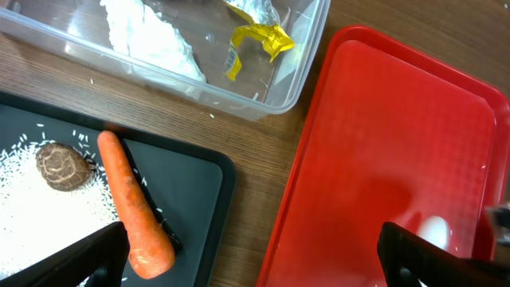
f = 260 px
Determine the axial distance between the fingertips and the carrot near (136, 215). 0.116 meters.
Determine the axial distance between the fingertips and the yellow wrapper near (272, 38). 0.234 meters.
Determine the axial distance between the fingertips and the rice grains near (32, 187). 0.133 meters.
Determine the axial distance between the fingertips and the white tissue near (152, 36). 0.191 meters.
Report the yellow wrapper near (272, 38)'s offset above or below the gripper's aim line in the gripper frame. 0.052 meters up.
The white tissue near (152, 36) — how much sideways and how much up or down to line up? 0.097 meters to the left / 0.057 meters up.
The yellow wrapper near (272, 38) right of the gripper? Return a boolean. True
What's the lateral misalignment of the rice grains near (32, 187) relative to the jaws? 0.216 meters to the left.
